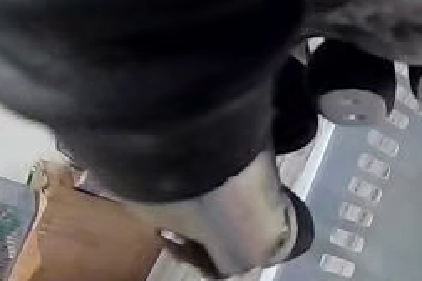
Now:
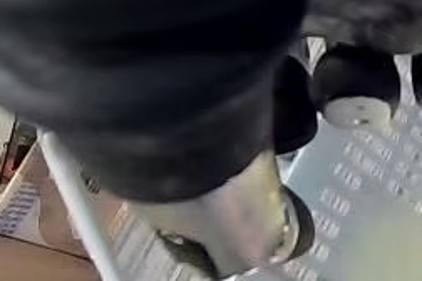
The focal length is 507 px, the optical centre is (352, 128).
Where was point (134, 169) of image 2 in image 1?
on the gripper
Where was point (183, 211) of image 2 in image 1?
on the gripper
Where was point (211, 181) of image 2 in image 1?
on the gripper
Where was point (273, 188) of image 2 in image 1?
on the gripper
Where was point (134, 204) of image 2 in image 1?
on the gripper
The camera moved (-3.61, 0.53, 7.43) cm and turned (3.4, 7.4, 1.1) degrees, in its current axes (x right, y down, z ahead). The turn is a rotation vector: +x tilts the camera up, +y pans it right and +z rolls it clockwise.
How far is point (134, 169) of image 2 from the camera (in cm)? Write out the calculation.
Same point in image 1: it moves with the camera, so can't triangulate
Estimated depth ≈ 7.0 cm
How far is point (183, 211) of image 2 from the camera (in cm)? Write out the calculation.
Same point in image 1: it moves with the camera, so can't triangulate
Estimated depth ≈ 7.9 cm
